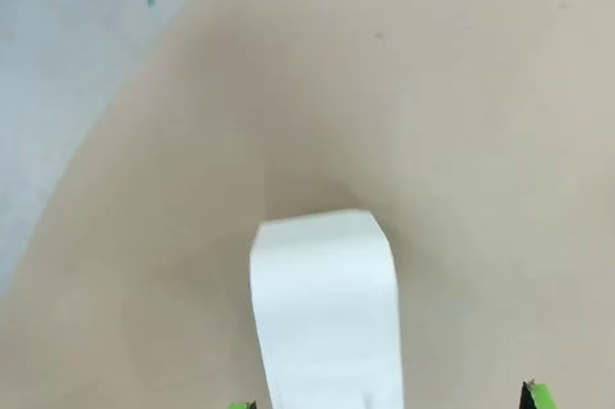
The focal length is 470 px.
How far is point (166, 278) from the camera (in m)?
0.219
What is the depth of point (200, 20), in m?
0.184
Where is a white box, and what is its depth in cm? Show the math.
Pixel: (330, 360)
Endpoints: (268, 385), (402, 366)
Apparent span = √((402 − 268)² + (385 − 366)²) = 135 px
Real span ≈ 4.7 cm
Depth = focal length × real span / apparent span = 470 × 4.7 / 135 = 16.4 cm
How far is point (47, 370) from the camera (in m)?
0.227
